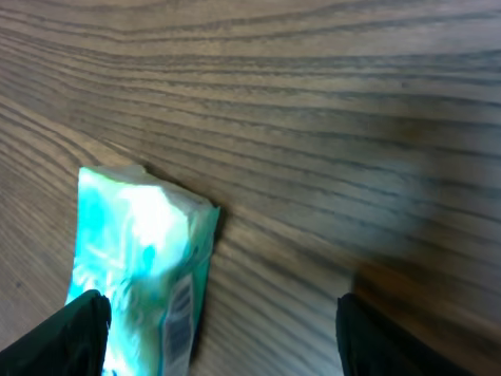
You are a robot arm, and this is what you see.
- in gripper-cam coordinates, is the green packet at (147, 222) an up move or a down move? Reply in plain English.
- Looks like up.
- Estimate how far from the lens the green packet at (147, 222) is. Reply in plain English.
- Looks like 10.4 cm.
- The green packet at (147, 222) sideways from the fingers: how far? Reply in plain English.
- From here, 2.5 cm left.
